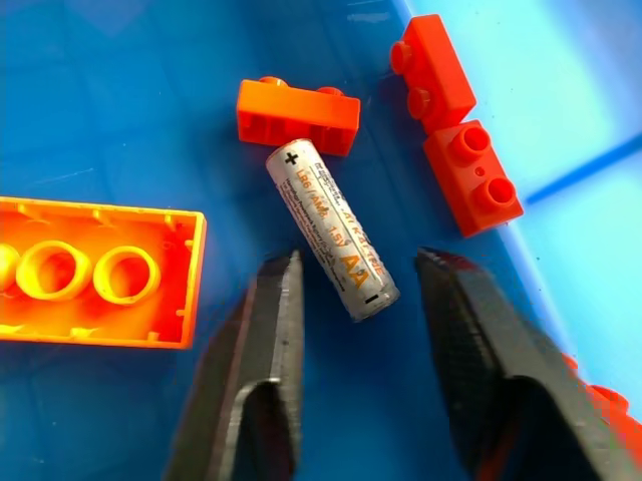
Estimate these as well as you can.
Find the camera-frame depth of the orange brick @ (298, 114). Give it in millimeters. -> About 107 mm from the camera.
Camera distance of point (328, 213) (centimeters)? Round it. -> Looks like 10 cm.
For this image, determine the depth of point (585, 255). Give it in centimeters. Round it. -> I'd say 12 cm.
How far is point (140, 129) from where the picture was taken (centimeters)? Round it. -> 11 cm.
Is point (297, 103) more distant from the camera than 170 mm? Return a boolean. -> false
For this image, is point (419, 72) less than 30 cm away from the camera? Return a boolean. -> true
